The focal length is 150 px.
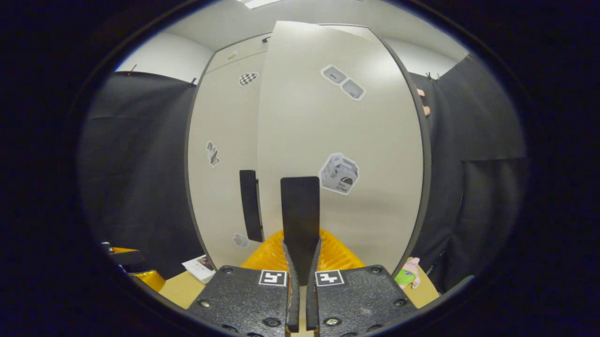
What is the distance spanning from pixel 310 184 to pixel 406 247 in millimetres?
250

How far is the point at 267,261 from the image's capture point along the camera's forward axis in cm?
8.1

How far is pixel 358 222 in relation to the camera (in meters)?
0.169

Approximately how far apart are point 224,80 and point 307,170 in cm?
35.2

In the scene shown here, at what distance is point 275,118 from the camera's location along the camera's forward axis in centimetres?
14.6

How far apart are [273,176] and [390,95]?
20.1 cm

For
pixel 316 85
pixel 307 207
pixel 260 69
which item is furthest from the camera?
pixel 260 69

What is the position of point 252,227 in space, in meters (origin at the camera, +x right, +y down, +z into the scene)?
(-0.086, 0.114, 0.243)

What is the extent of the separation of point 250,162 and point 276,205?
147 mm

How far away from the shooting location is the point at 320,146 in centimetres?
15.1

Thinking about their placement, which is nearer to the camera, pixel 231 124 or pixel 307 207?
pixel 307 207

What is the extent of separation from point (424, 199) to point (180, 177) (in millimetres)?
1219

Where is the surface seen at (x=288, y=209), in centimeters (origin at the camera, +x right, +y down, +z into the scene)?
(-1.0, 3.3, 11.4)

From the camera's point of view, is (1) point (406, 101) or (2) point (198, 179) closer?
(1) point (406, 101)

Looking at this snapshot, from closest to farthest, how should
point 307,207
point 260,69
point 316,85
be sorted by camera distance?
point 307,207
point 316,85
point 260,69

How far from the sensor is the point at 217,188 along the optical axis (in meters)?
0.288

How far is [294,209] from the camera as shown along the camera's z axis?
0.115 meters

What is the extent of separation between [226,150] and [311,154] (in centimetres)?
20.7

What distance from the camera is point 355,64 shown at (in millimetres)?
147

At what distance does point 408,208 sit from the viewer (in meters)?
0.177

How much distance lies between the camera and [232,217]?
0.943 feet

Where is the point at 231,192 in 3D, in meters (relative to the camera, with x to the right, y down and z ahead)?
(-0.140, 0.046, 0.279)
